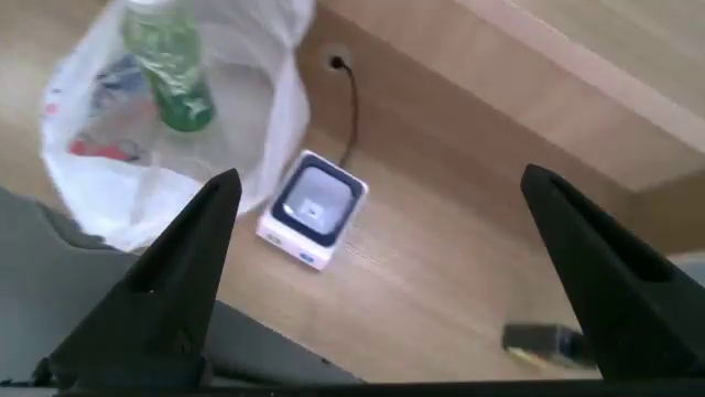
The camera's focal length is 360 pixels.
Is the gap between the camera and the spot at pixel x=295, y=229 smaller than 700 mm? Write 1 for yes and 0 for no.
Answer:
1
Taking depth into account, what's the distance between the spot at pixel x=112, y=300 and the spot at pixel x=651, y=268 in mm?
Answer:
118 mm
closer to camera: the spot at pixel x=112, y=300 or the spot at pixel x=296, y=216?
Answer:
The spot at pixel x=112, y=300
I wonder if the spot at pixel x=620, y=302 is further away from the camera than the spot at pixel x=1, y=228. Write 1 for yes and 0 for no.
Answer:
0
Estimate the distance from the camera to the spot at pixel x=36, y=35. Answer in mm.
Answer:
454 mm
